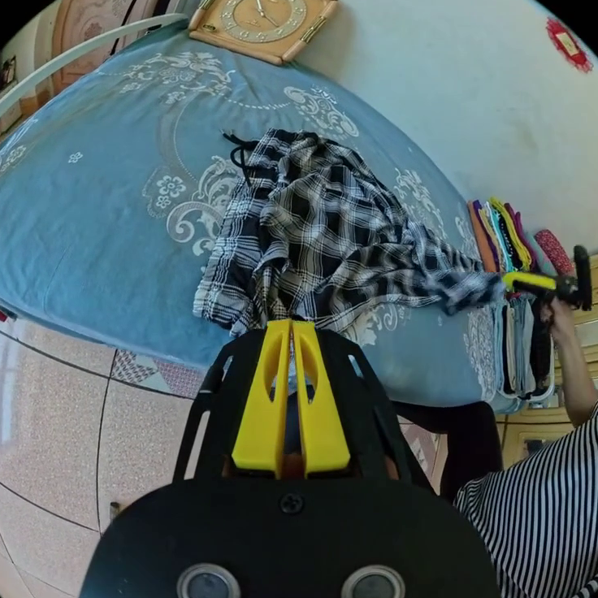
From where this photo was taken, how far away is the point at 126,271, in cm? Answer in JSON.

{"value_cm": 20.8}

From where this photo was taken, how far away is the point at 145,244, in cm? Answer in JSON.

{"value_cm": 22.5}

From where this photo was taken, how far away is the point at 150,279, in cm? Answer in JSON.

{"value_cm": 22.0}

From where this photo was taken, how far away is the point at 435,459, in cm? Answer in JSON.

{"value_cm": 120.3}

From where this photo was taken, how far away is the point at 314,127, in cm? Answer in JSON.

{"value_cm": 45.9}

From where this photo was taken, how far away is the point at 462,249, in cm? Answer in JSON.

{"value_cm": 70.7}

